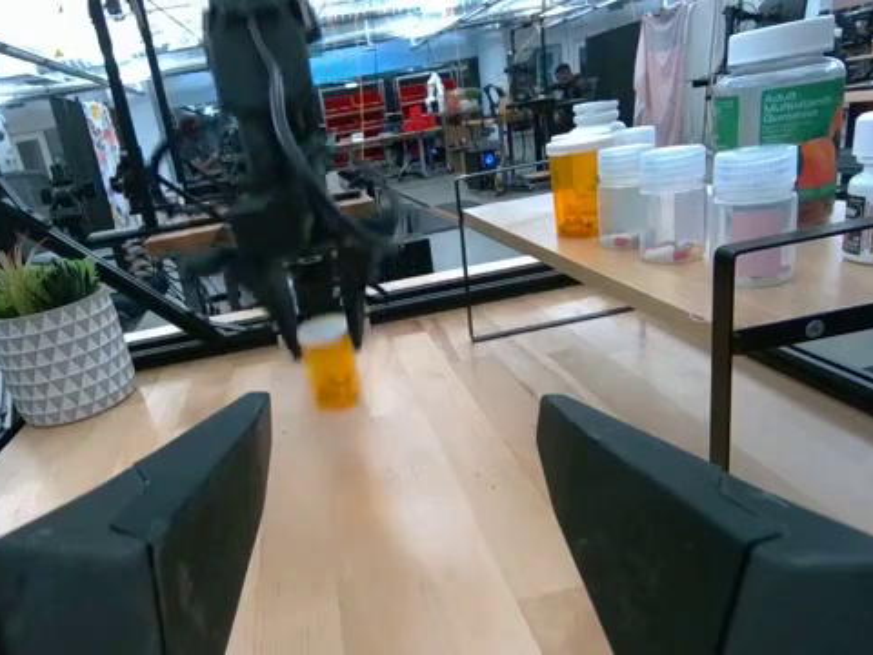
how much to nudge the hand left or right for the white cap located at (804, 37)
(Unit: centimeters) Round it. Spell it out.

Twenty-four centimetres right.

Forward distance along the gripper's pointing direction, fingertips to the white cap located at (804, 37)? (Unit: centimeters) Round it. Spell it out.

Twenty-seven centimetres.

How far do you have to raise or lower the gripper, in its own frame, to point straight at the white cap located at (804, 37)? (Unit: centimeters) Round it. Spell it out.

Nine centimetres up.

